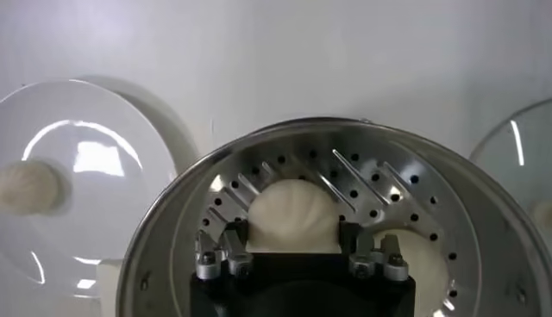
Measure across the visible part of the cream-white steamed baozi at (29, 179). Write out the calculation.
Real span ≈ 7.4 cm
Edge pixels: (29, 161), (29, 213)
Apparent span = 213 - 161 = 52 px
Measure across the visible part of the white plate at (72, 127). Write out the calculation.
Real span ≈ 32.7 cm
Edge pixels: (88, 83), (88, 296)
Apparent span = 296 - 83 = 213 px
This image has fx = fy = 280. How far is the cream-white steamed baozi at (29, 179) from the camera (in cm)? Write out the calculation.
Depth = focal length * real span / apparent span = 280 * 7.4 / 52 = 39.8 cm
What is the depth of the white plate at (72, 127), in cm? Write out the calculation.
Depth = focal length * real span / apparent span = 280 * 32.7 / 213 = 43.0 cm
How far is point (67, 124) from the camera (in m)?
0.40
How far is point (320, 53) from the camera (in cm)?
36.7
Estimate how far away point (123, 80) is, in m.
0.39
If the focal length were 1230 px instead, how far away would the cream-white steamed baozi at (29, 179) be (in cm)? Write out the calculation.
Depth = focal length * real span / apparent span = 1230 * 7.4 / 52 = 175.0 cm
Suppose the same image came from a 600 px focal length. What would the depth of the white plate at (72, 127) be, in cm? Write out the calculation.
Depth = focal length * real span / apparent span = 600 * 32.7 / 213 = 92.1 cm
